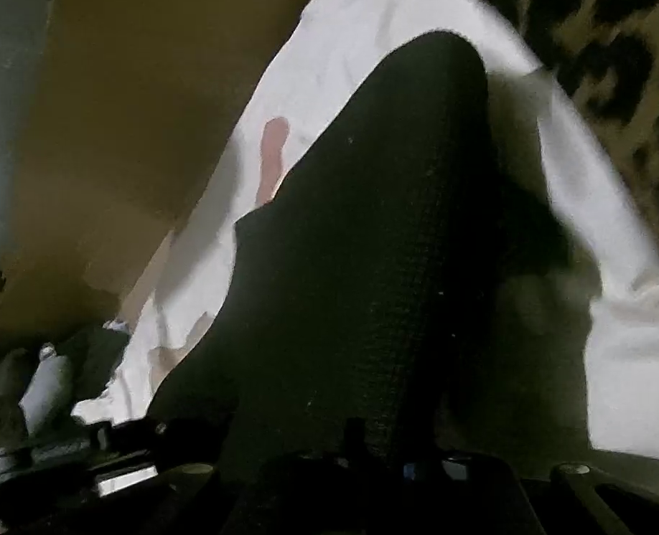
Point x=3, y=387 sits 84.4 centimeters from the camera.
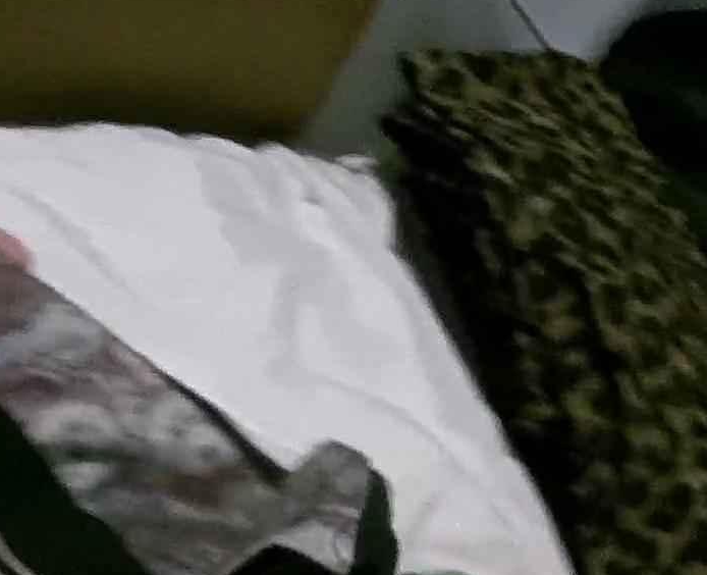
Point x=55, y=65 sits 34.9 centimeters from the camera.
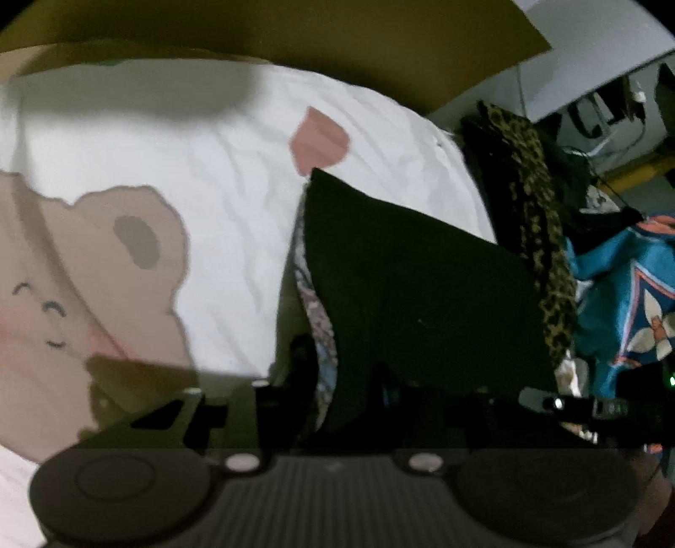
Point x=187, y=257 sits 16.0 centimeters from the camera.
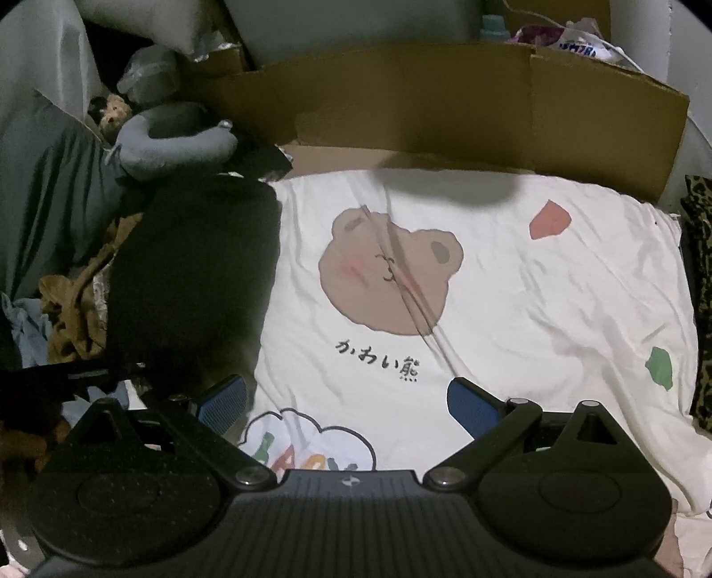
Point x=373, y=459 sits 29.7 centimeters from the camera.
